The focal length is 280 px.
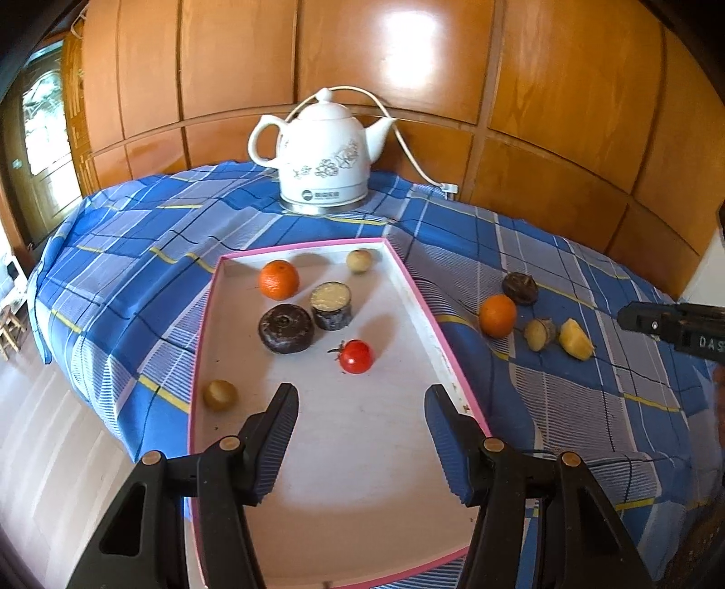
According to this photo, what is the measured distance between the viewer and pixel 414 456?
6.77 inches

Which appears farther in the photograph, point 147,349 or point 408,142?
point 408,142

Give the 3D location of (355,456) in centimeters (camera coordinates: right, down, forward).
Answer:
(-0.3, 9.4, 17.1)

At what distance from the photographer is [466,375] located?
20.3cm

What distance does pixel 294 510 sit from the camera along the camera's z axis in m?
0.140

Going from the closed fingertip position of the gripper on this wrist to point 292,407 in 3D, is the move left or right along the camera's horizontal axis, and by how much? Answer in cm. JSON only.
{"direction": "left", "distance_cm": 2.7}

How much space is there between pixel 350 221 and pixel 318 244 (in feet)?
0.365

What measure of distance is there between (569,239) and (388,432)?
1.962 feet

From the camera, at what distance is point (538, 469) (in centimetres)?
6.3

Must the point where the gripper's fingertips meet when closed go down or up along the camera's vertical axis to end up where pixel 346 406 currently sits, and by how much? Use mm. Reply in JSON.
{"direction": "down", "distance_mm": 31}

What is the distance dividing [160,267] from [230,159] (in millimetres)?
467

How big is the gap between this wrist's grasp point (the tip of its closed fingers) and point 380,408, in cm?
7.5

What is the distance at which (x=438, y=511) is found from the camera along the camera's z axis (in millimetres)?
144

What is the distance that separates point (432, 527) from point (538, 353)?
0.667 ft

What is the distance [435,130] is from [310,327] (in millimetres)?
465

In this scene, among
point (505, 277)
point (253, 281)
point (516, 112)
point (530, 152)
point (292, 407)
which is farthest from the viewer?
point (530, 152)

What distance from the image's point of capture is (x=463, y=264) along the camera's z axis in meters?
0.339

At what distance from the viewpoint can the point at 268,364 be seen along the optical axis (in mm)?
216

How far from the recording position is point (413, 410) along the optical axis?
0.197 meters

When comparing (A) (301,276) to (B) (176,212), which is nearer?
(A) (301,276)

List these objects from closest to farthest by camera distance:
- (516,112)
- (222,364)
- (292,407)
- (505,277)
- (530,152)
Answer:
(292,407)
(222,364)
(505,277)
(516,112)
(530,152)

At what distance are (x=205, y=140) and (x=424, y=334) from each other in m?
0.763

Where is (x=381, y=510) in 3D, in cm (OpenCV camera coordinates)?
(1.3, 12.3, 14.5)

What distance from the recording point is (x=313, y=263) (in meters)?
0.305

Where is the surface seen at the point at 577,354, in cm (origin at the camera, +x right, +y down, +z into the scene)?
(24.2, 4.3, 24.0)

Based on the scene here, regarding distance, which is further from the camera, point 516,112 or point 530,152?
point 530,152

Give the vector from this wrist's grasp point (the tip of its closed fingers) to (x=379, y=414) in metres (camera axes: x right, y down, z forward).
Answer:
(0.015, 0.037, 0.063)
